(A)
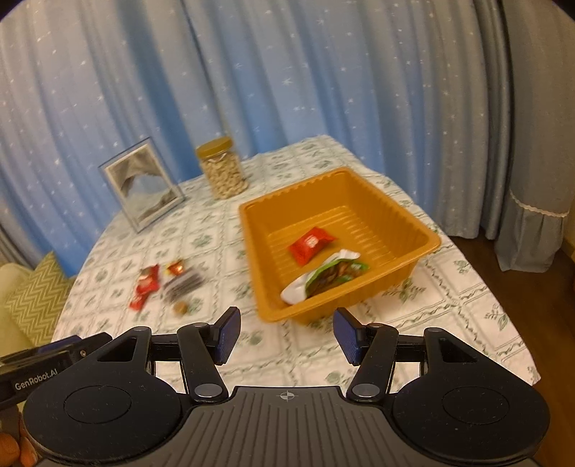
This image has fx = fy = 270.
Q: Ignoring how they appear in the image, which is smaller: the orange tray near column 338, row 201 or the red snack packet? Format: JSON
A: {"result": "red snack packet"}
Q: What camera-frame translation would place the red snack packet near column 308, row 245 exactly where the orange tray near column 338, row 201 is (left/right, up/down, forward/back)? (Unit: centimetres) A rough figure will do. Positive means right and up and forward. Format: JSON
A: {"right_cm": 6, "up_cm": 8, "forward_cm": 9}
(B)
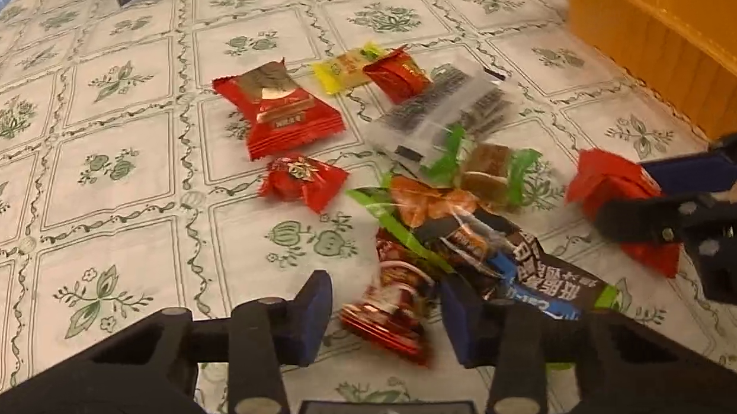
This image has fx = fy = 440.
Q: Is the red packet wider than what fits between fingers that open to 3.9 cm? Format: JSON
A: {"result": false}
